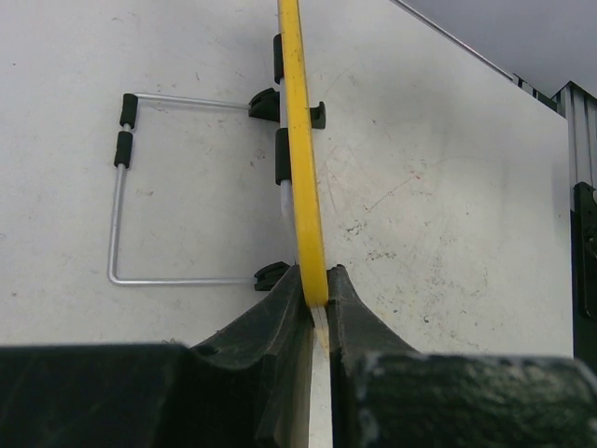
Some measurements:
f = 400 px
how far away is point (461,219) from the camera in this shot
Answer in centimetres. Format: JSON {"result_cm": 40.8}
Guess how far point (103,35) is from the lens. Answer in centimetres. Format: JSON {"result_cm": 35.1}
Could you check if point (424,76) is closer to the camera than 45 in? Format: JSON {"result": true}
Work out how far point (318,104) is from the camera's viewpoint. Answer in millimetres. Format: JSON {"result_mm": 395}
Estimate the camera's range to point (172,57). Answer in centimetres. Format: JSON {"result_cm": 36.6}
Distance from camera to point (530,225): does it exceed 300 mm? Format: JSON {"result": true}
